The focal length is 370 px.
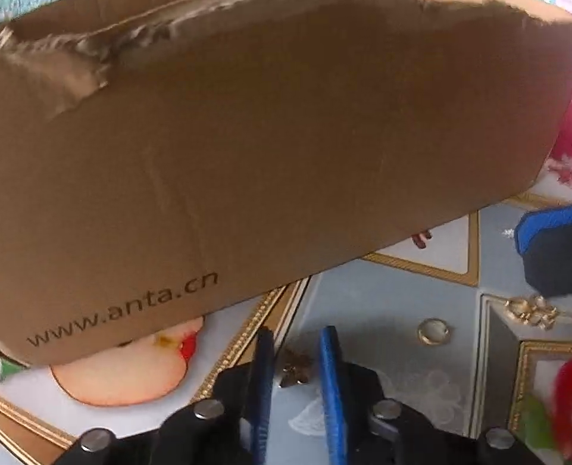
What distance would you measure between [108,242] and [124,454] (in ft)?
0.185

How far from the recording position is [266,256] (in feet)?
0.421

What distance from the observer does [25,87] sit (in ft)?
0.185

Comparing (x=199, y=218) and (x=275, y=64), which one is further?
(x=199, y=218)

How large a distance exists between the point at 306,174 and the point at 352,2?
2.06 inches

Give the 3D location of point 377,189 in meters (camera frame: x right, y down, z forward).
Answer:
(0.033, -0.016, 0.128)

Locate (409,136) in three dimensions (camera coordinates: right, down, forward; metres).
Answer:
(0.041, -0.033, 0.116)

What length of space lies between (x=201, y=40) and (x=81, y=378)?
124 millimetres

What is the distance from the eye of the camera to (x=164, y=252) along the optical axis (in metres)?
0.106

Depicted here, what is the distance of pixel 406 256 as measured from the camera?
0.515ft

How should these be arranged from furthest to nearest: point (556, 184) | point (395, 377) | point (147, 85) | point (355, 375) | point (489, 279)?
1. point (556, 184)
2. point (489, 279)
3. point (395, 377)
4. point (355, 375)
5. point (147, 85)

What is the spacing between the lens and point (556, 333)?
0.123m

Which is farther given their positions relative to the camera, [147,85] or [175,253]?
[175,253]

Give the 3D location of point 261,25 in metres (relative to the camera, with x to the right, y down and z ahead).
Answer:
(-0.006, -0.045, 0.071)

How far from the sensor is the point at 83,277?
0.320 feet

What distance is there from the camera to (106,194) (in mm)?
84

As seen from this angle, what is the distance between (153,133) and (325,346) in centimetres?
7.8

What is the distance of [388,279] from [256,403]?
0.089 metres

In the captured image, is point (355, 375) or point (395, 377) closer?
point (355, 375)

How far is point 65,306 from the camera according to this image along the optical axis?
10.1 cm

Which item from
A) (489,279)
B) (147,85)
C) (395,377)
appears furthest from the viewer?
(489,279)

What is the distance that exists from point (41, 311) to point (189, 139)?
7.5 cm

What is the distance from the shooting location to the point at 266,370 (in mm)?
92
